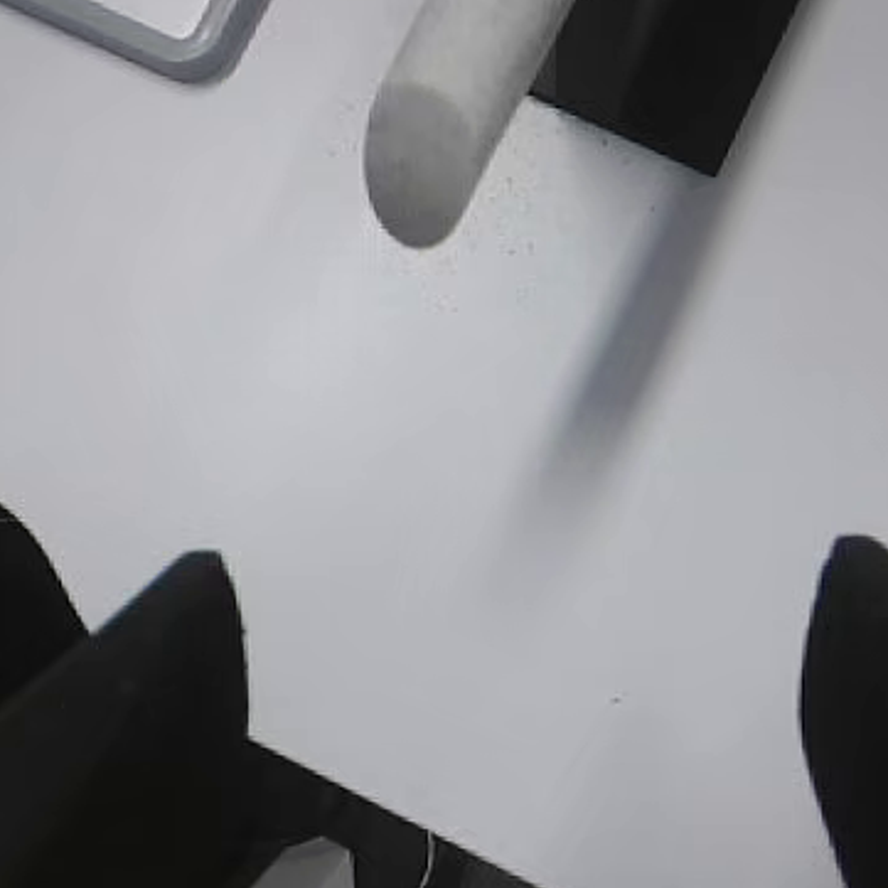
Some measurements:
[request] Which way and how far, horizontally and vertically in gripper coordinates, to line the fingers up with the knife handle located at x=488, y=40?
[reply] 0.4 centimetres to the left / 4.6 centimetres up
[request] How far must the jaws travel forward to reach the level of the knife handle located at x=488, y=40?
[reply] 8.7 centimetres
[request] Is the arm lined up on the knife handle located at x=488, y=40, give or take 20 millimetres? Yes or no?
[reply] no
